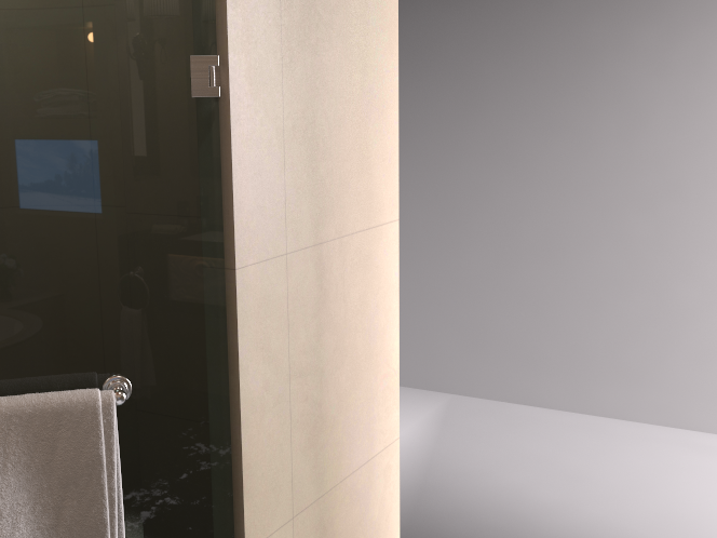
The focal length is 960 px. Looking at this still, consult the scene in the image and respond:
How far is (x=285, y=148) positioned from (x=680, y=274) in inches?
105

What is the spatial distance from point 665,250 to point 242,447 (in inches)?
109

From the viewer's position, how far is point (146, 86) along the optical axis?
5.21 metres

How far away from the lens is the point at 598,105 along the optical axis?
429cm

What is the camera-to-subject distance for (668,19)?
4106mm

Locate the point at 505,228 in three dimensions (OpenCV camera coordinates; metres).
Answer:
(0.69, -0.19, 4.59)

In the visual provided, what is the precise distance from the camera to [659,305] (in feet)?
14.2

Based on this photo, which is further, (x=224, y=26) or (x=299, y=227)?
(x=299, y=227)

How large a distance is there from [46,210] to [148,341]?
0.89 m

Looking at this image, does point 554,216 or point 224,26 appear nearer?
point 224,26

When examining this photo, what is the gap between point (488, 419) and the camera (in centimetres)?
450

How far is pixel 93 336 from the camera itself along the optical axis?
16.5 ft

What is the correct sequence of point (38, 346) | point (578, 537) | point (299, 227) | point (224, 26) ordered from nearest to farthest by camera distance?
1. point (224, 26)
2. point (299, 227)
3. point (578, 537)
4. point (38, 346)

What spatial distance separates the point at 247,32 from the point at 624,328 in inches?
116

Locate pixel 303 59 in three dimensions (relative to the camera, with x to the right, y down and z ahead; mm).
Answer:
(-123, -469, 2145)

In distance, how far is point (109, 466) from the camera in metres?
1.88

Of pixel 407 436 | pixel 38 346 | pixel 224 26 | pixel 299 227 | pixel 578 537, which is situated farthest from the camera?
pixel 38 346

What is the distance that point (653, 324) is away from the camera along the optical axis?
4357 mm

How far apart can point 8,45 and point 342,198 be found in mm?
3374

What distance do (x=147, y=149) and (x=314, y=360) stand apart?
10.5 feet

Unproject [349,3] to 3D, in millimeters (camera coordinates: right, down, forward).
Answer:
(-23, -640, 2313)

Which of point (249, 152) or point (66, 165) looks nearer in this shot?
point (249, 152)

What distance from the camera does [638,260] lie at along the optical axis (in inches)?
171
